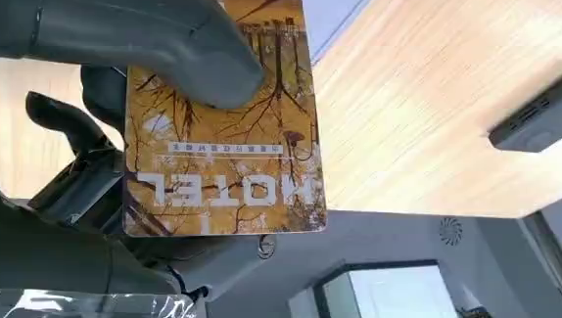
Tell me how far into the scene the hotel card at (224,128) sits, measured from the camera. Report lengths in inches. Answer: 4.4 inches
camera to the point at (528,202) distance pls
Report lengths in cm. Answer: 45.0 centimeters
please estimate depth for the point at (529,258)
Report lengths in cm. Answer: 132.6 centimeters
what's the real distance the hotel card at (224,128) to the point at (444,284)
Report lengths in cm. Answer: 407.7 centimeters
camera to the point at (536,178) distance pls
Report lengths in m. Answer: 0.401 meters
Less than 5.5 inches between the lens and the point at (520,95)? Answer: no
